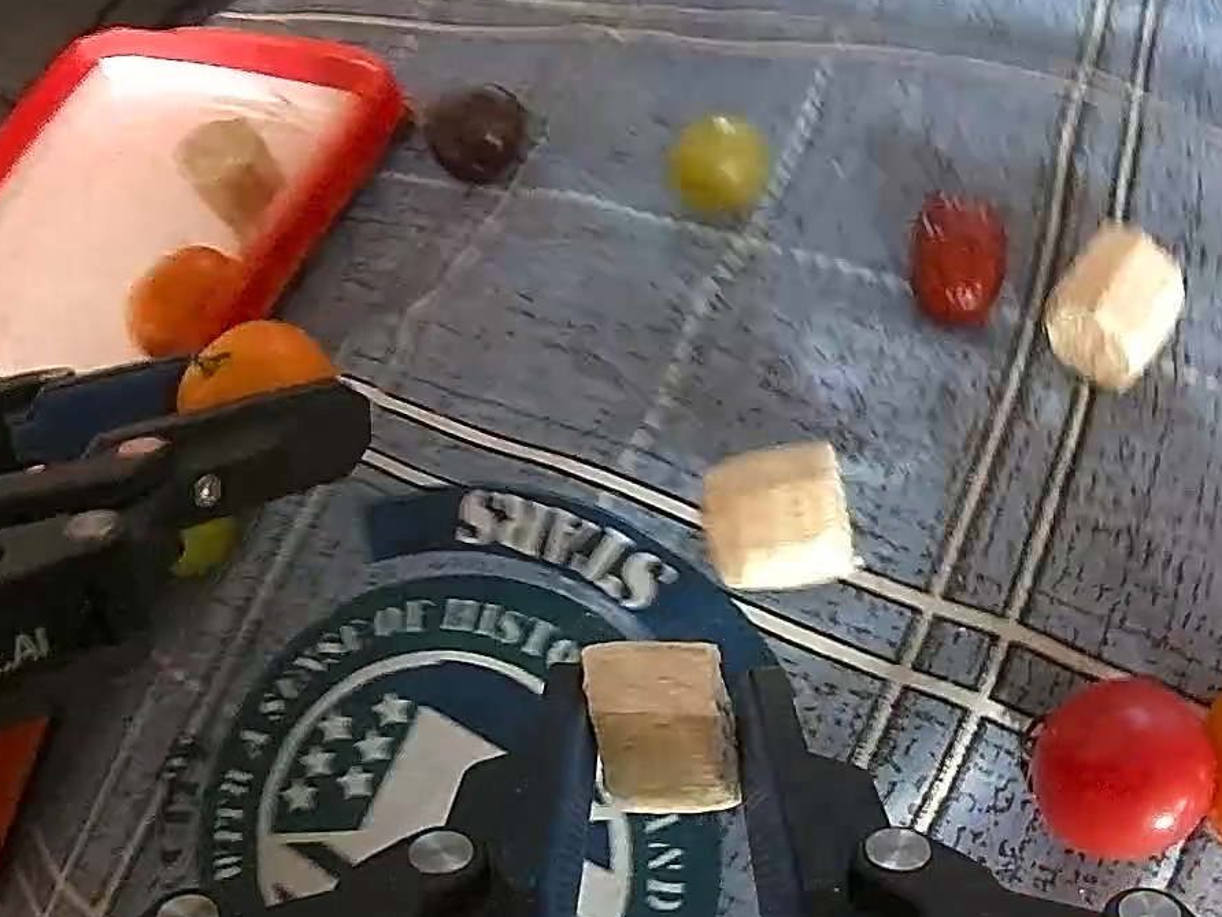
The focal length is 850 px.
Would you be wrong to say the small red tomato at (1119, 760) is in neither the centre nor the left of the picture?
no
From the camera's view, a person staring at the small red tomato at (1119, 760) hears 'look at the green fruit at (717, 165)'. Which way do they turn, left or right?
left
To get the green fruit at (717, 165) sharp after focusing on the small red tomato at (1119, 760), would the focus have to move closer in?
no
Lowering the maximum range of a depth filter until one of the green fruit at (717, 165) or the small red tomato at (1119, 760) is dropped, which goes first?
the green fruit
